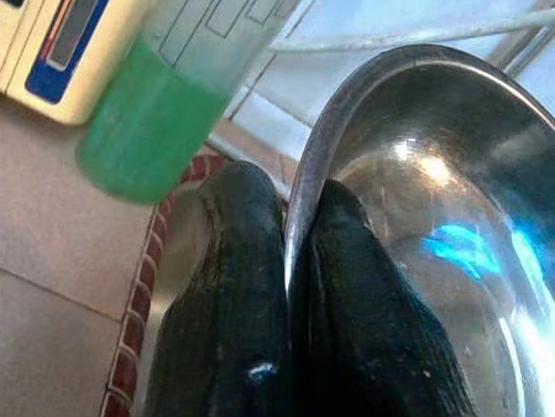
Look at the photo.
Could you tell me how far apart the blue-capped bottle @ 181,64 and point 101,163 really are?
2.8 in.
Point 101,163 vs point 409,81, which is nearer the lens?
Point 409,81.
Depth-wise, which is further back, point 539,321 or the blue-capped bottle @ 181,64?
The blue-capped bottle @ 181,64.
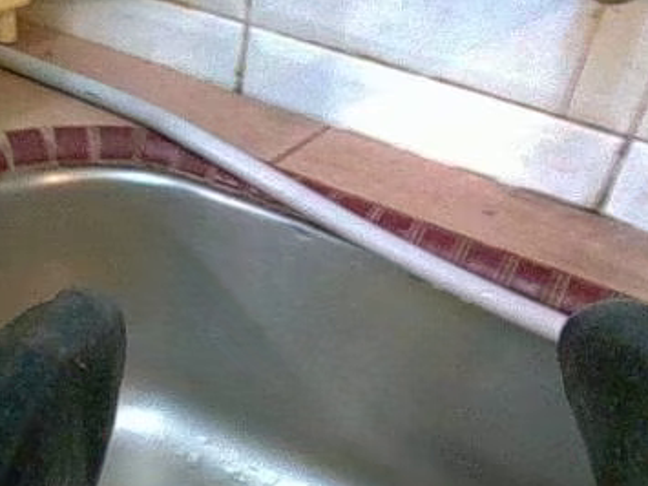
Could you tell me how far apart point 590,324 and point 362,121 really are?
10.9 in.
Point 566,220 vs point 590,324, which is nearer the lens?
Point 590,324.
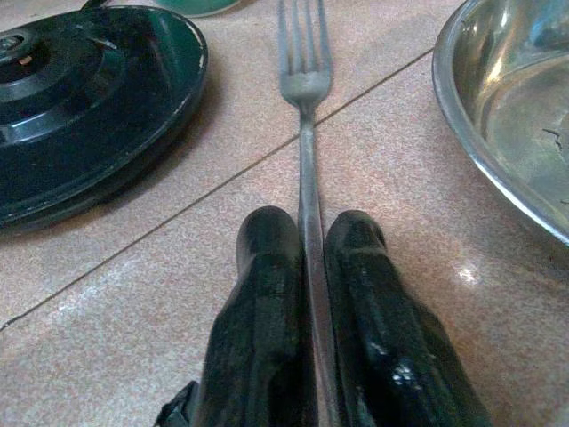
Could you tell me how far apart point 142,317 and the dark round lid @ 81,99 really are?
3.8 in.
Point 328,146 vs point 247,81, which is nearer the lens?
Point 328,146.
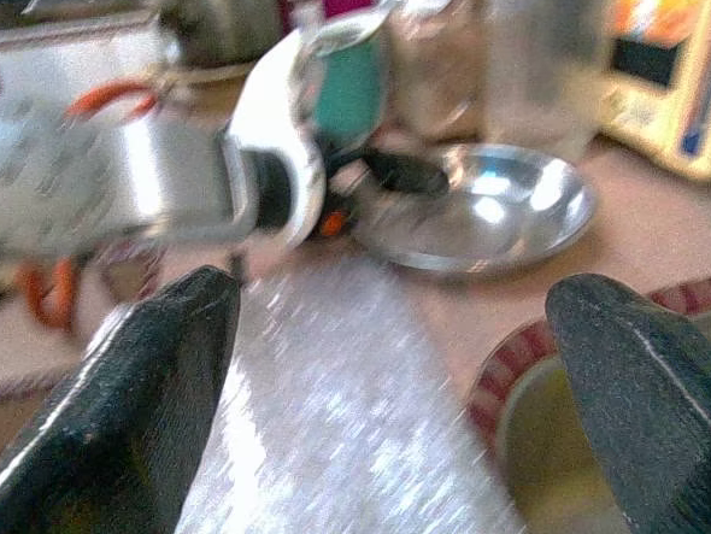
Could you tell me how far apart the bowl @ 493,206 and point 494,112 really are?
4.4 in.
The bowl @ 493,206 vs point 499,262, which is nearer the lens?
Point 499,262.
